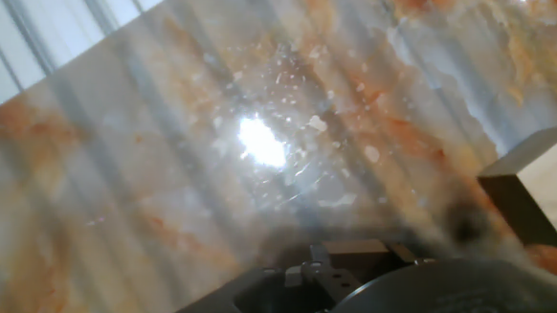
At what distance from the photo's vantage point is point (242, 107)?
0.275 meters

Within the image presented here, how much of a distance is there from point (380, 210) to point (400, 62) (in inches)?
3.76

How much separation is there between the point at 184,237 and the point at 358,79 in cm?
14.8

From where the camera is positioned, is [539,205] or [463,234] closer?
[539,205]

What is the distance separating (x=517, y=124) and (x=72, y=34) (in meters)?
0.290

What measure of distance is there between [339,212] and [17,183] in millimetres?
199

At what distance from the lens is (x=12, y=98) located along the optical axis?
27.4 cm

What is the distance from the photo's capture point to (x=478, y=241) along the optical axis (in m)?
0.269

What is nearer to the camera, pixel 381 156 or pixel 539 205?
pixel 539 205

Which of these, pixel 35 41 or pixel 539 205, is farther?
pixel 35 41

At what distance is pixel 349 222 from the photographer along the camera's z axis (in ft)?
0.884

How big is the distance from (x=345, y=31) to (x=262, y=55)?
0.056m

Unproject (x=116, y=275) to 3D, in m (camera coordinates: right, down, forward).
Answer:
(-0.098, 0.072, 0.265)

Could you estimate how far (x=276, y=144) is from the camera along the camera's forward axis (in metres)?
0.273

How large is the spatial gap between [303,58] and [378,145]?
0.239ft

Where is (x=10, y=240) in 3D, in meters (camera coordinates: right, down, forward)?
(-0.163, 0.051, 0.266)

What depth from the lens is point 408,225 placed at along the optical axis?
27.0cm

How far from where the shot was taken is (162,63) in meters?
0.277

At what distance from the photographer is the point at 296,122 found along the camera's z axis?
27.4 centimetres

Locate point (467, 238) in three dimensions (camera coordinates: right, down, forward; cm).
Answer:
(11.8, 5.1, 27.0)

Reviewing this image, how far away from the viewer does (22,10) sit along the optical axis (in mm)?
280
